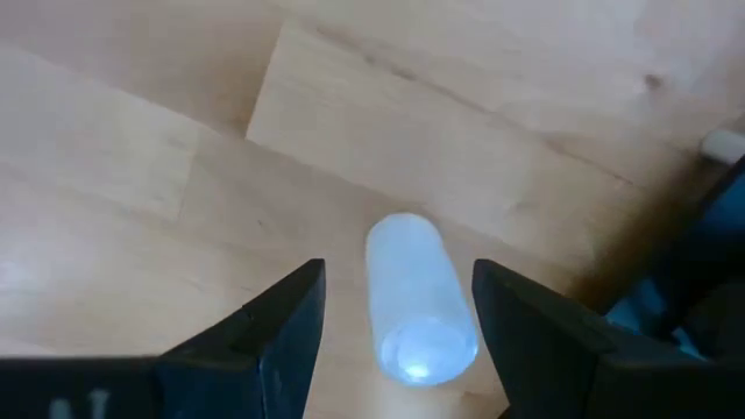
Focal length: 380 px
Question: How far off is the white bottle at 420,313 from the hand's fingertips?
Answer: I estimate 1.3cm.

